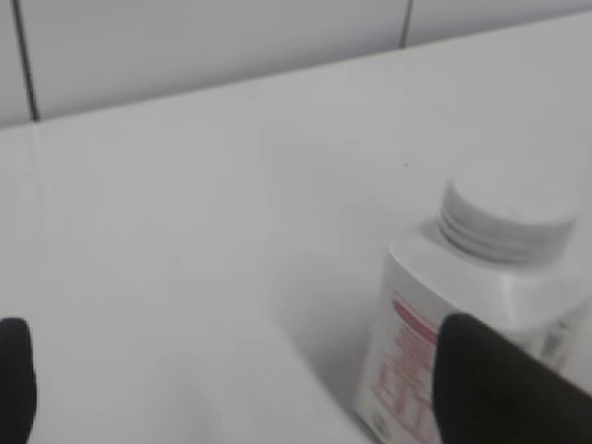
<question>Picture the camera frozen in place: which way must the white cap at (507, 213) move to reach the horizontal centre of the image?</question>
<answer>Left.</answer>
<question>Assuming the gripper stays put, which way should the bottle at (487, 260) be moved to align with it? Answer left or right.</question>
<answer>Left.</answer>
